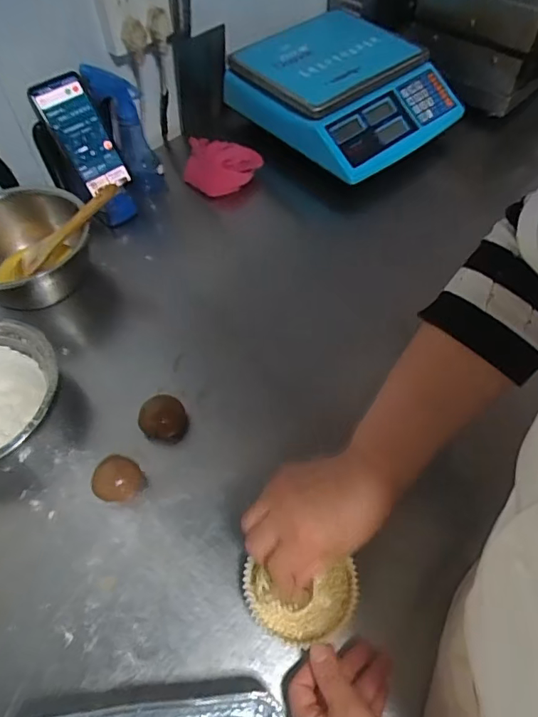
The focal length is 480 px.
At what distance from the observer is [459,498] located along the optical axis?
512 millimetres

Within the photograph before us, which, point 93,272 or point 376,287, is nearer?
point 376,287

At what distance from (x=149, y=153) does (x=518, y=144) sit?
68.5cm

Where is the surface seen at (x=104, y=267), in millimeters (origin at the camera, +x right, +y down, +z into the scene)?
(-230, -127, 675)

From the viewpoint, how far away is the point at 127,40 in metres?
0.650

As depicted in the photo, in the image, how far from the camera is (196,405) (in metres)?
0.557

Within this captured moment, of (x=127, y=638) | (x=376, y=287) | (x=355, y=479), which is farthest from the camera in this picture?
(x=376, y=287)

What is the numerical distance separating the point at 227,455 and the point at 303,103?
0.519 meters

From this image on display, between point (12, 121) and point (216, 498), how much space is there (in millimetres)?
554

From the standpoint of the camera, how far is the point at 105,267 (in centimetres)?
67.6

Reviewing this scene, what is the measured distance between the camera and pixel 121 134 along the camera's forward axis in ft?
2.303

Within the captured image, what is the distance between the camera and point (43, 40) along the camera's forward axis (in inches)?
25.52

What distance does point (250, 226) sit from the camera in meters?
0.758

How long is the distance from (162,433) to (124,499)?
0.077m

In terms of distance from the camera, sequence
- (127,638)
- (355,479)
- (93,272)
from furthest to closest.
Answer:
(93,272) > (127,638) > (355,479)

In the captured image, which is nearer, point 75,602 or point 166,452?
point 75,602

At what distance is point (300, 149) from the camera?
752mm

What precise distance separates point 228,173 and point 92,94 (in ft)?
0.690

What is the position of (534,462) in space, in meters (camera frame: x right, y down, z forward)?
(0.132, 0.052, 0.242)

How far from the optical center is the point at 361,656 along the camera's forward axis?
0.401 metres

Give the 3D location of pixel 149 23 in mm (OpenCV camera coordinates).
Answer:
(-164, -461, 666)

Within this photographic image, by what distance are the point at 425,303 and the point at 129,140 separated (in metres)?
0.484

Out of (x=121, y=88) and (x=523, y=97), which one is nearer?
(x=121, y=88)
